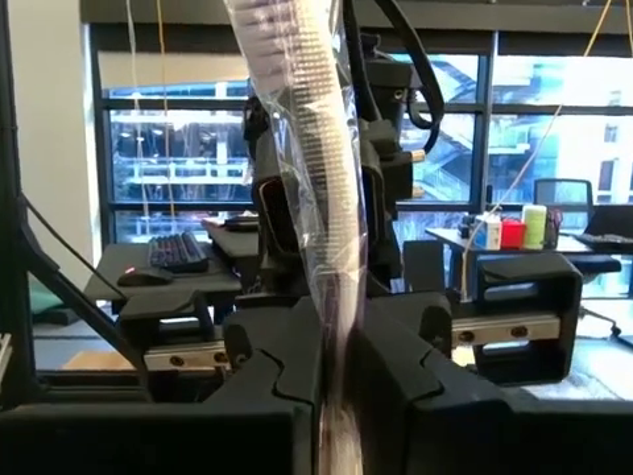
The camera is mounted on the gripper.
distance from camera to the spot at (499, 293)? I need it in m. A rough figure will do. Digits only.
0.18
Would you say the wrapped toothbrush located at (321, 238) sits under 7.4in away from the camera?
Yes
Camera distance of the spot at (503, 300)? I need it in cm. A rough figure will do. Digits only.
17
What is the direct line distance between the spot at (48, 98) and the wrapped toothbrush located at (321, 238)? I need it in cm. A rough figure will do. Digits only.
373
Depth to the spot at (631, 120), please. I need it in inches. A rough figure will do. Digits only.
140
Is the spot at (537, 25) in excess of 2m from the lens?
Yes
